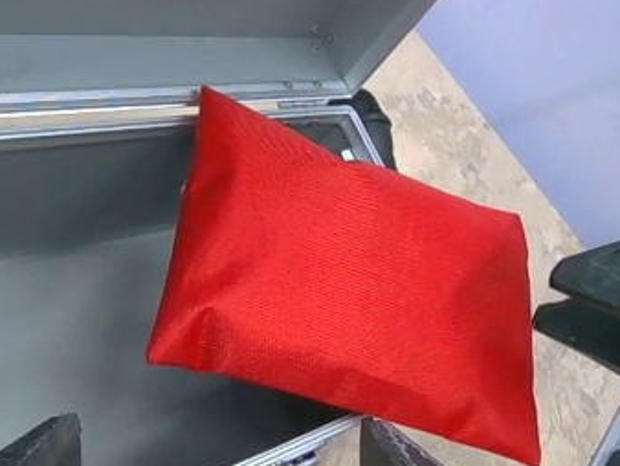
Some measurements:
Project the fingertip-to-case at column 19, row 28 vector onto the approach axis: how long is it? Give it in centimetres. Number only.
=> 19.7
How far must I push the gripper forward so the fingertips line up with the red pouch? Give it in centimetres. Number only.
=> 12.4
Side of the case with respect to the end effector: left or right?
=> left
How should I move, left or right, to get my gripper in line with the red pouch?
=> right
